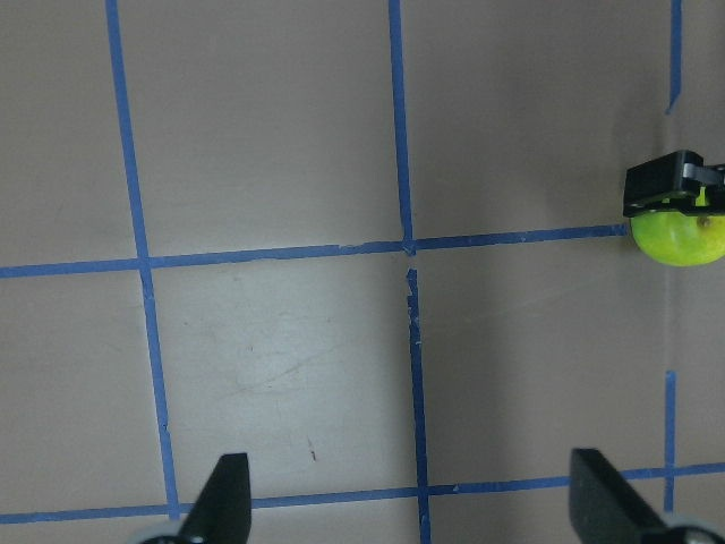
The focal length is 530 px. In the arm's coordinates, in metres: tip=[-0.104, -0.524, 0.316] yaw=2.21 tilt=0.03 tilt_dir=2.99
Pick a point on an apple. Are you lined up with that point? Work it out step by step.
Apple: pixel (675, 238)
Going straight down, the gripper lands at: (373, 305)
Error right in the image ≈ 0.239 m
Error up in the image ≈ 0.057 m
Image right, in the arm's axes = (cos(yaw), sin(yaw)) = (cos(2.21), sin(2.21)) = (-0.597, 0.803)
Image up, in the arm's axes = (-sin(yaw), cos(yaw)) = (-0.803, -0.597)
Move = error right × image right + error up × image up = 0.239 × (-0.597, 0.803) + 0.057 × (-0.803, -0.597) = (-0.188, 0.158) m
New position = tip + move = (-0.104, -0.524) + (-0.188, 0.158) = (-0.292, -0.366) m
Distance to move = √((-0.188)² + 0.158²) = 0.246 m
Lined up (within 0.02 m)? 0.246 ≥ 0.02, so no
